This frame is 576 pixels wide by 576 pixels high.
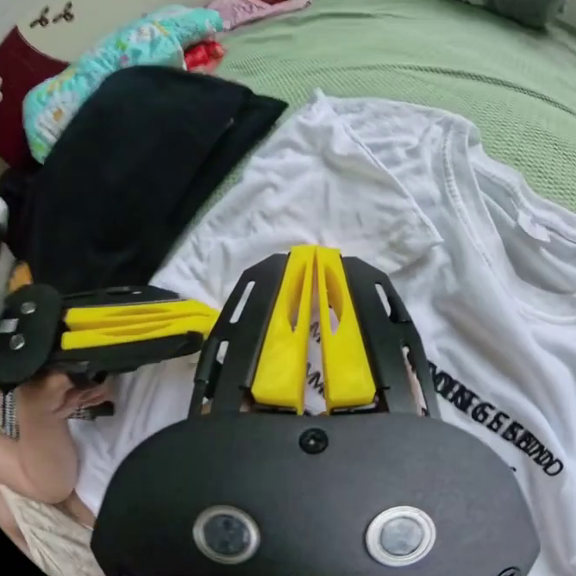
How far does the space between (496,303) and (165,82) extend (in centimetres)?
37.9

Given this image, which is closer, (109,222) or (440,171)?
(440,171)

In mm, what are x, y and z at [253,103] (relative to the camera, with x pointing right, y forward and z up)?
(-48, 228, 211)

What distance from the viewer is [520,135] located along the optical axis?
14.2 cm

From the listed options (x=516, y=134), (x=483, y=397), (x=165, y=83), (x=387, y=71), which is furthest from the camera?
(x=387, y=71)

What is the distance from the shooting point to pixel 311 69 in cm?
27.4

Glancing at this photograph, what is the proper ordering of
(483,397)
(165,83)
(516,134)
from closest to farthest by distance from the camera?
(483,397) → (516,134) → (165,83)

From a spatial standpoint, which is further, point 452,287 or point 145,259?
point 145,259

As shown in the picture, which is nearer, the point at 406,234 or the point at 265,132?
the point at 406,234

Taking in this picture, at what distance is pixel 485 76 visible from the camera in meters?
0.172

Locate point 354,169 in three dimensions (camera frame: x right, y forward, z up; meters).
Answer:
(0.056, 0.187, 0.103)

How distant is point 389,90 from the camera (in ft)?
0.694

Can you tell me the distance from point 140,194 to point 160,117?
0.269ft

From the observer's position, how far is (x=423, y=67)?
206mm

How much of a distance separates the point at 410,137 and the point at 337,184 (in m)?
0.087

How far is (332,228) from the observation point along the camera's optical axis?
189 millimetres

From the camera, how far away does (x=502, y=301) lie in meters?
0.124

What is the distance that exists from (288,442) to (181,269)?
20.1 centimetres

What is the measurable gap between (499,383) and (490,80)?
0.375 meters

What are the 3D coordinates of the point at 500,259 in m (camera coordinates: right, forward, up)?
(0.153, 0.130, 0.016)

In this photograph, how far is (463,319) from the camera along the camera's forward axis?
0.453ft

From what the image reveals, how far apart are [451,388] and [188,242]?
252mm

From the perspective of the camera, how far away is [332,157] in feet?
0.644
